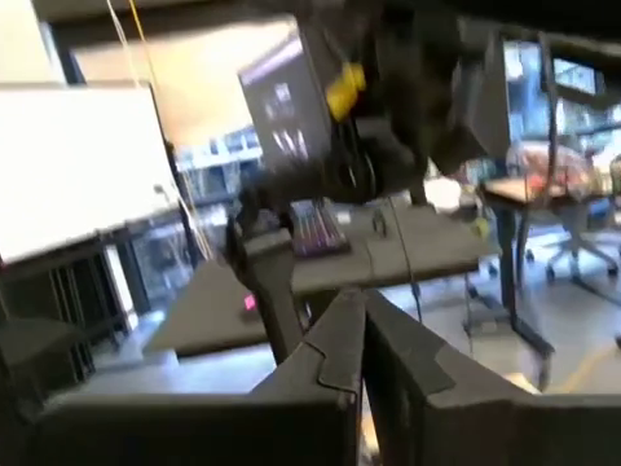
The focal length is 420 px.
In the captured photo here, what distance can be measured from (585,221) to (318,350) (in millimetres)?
3311

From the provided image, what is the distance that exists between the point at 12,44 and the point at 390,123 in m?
3.235

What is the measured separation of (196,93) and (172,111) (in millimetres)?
211

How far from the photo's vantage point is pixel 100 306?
279.4cm

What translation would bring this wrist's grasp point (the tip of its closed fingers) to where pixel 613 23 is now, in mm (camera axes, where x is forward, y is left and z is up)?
(46, -102, 98)

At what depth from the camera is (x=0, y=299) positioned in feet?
7.239

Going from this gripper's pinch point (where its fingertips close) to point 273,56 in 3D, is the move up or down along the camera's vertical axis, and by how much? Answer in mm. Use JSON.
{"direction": "up", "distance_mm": 439}

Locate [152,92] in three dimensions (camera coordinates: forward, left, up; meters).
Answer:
(2.838, 1.066, 0.946)

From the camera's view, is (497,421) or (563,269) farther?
(563,269)

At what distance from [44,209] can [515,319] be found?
8.832 ft

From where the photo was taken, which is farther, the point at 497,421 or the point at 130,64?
the point at 130,64

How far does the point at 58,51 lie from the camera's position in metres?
2.882

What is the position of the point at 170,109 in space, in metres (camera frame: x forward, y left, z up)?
(3.012, 1.001, 0.884)

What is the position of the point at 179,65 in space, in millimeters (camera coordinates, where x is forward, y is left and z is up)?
(2973, 926, 1185)

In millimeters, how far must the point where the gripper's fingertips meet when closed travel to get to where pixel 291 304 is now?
438

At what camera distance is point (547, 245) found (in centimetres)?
313.2

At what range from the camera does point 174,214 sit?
3017 mm

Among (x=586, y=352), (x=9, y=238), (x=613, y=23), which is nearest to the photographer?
(x=613, y=23)

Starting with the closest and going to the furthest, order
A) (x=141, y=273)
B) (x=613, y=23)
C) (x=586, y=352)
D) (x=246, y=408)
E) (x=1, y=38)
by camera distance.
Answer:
1. (x=246, y=408)
2. (x=613, y=23)
3. (x=586, y=352)
4. (x=1, y=38)
5. (x=141, y=273)

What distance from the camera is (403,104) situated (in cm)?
24.7

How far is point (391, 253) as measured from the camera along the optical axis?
0.942 m

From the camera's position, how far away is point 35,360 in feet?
5.523

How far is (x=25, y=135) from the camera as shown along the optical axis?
2.262 metres

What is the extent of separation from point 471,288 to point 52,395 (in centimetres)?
269.0

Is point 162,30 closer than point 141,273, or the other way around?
point 162,30

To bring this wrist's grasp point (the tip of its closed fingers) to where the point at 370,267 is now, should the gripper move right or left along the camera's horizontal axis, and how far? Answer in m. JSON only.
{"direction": "right", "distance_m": 0.114}

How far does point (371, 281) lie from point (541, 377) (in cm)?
153.2
